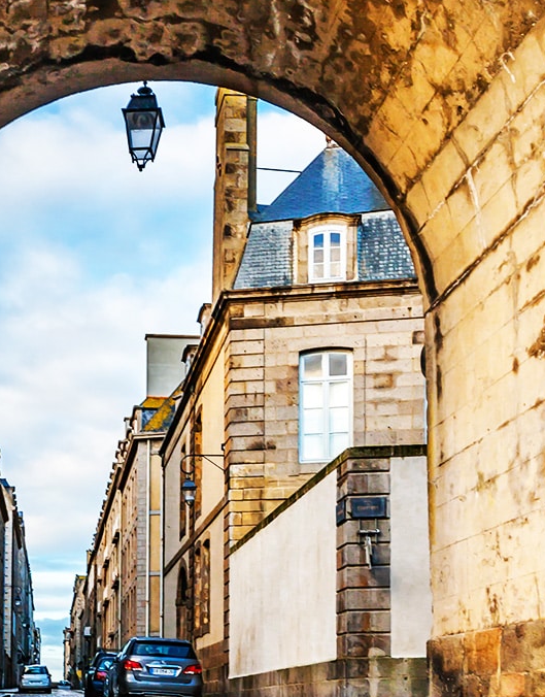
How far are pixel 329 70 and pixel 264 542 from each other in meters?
11.4

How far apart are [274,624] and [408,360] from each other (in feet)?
21.1

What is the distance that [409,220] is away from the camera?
11631mm

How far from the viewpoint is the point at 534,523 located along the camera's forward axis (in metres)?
8.75

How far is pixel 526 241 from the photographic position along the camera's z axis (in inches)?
355

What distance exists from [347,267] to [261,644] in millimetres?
7803

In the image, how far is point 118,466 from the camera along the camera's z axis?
59.7 m

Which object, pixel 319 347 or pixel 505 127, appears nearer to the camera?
pixel 505 127

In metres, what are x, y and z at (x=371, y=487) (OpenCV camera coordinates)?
(1.17, 1.64, 15.00)

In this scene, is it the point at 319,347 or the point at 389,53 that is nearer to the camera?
the point at 389,53

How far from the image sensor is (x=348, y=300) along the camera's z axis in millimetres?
24567

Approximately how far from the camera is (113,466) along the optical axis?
65.3 meters

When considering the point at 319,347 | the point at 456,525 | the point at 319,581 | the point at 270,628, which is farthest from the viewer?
the point at 319,347

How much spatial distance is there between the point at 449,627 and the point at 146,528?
115 feet

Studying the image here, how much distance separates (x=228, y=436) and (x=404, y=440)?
341cm

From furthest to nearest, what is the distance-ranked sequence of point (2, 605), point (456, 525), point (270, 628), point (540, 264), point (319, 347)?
point (2, 605) → point (319, 347) → point (270, 628) → point (456, 525) → point (540, 264)

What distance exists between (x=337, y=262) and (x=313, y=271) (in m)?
0.53

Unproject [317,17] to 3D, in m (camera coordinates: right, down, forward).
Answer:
(0.38, -2.78, 10.69)

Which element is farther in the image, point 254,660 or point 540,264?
point 254,660

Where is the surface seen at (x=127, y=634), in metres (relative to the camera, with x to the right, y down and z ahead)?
(-5.77, 11.37, 49.95)

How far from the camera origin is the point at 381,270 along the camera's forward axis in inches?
982

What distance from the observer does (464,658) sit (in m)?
10.0

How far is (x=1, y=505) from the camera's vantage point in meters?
55.5
